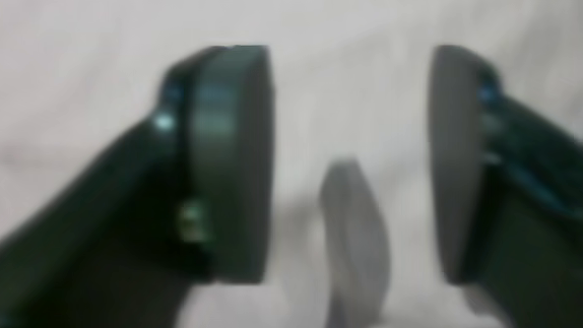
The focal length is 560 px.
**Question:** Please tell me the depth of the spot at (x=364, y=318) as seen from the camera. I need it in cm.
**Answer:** The depth is 17.7 centimetres.

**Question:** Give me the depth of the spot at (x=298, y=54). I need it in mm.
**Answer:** Maybe 197 millimetres.

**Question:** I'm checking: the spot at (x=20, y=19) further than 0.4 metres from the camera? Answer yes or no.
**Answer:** No.

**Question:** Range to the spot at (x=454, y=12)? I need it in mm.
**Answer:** The camera is 179 millimetres from the spot at (x=454, y=12).

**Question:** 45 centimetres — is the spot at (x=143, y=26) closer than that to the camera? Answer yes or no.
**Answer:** Yes.

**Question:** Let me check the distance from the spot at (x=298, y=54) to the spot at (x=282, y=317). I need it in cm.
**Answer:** The distance is about 8.9 centimetres.

